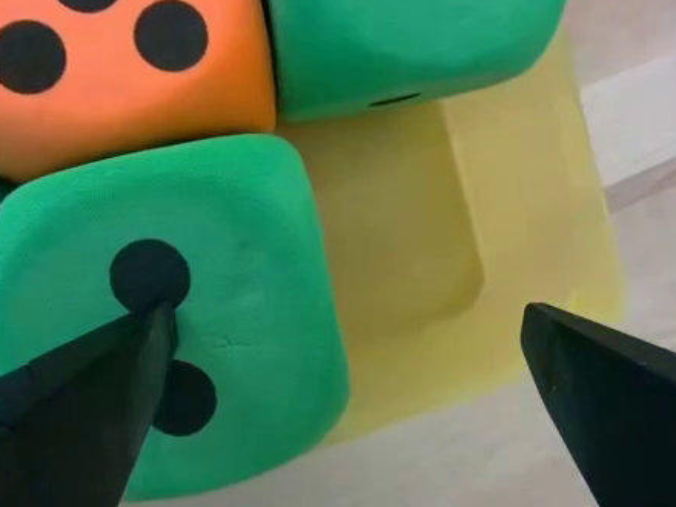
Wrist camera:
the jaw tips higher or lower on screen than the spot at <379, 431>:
higher
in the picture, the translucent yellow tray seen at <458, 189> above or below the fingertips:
above
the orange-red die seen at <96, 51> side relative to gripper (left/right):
left
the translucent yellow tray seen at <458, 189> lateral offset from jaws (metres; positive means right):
+0.052
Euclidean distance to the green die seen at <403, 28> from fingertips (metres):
0.067
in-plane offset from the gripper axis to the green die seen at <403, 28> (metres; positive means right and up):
+0.012, +0.061
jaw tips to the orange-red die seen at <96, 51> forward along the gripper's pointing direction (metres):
0.015
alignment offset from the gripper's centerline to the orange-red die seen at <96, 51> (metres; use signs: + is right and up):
-0.054, +0.056
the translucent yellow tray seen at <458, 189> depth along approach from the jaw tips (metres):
0.097
